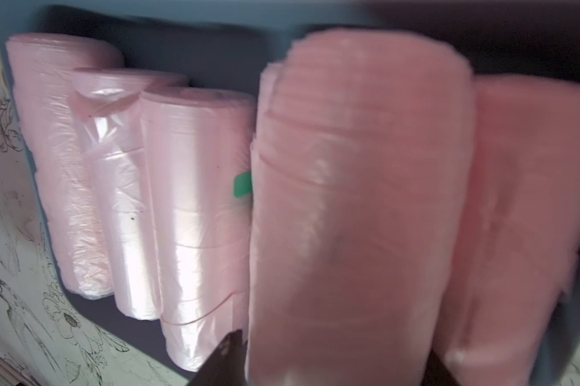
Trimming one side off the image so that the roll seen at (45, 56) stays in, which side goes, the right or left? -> right
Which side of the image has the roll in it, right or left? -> left
